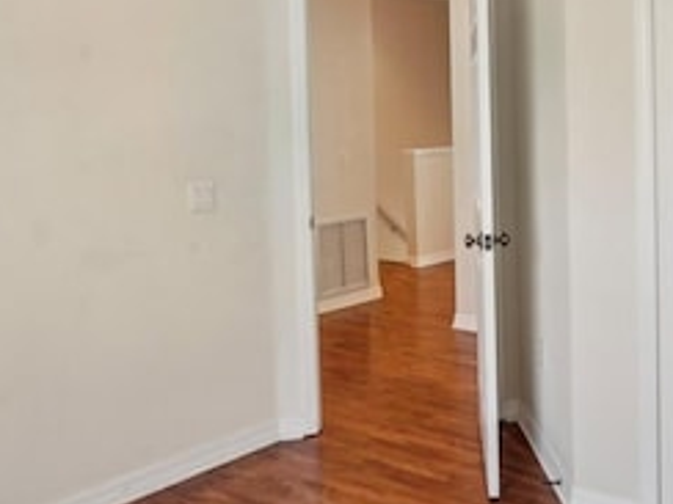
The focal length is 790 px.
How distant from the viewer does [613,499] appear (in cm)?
266

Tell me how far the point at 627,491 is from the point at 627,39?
4.82ft

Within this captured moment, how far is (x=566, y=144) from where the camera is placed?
2578mm

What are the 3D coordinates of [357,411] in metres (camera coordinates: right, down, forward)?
(0.12, 0.71, 3.83)

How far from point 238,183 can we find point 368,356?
163 cm

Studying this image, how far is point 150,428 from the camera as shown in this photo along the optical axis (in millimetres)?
3256

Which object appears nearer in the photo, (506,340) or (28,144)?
(28,144)

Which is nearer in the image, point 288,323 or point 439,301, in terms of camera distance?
point 288,323

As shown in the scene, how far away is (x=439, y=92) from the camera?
24.8 ft

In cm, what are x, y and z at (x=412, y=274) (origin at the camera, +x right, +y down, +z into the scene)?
(66, 16, 665)

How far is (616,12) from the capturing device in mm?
2342

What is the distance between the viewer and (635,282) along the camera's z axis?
2467 millimetres

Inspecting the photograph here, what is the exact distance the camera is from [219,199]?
3318 mm

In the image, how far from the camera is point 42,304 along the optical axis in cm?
292

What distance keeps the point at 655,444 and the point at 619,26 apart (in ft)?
4.41

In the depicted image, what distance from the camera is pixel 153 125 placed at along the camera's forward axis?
3.10m

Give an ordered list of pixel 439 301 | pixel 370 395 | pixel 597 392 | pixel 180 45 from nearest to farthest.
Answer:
pixel 597 392, pixel 180 45, pixel 370 395, pixel 439 301

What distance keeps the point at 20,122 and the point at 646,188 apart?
2059 millimetres

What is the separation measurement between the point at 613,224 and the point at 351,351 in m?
2.45

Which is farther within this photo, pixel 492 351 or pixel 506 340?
pixel 506 340

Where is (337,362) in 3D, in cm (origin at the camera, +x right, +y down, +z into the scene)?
(4, 58, 454)

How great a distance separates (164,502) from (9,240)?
1103 millimetres

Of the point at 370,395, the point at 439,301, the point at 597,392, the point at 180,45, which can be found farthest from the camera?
the point at 439,301
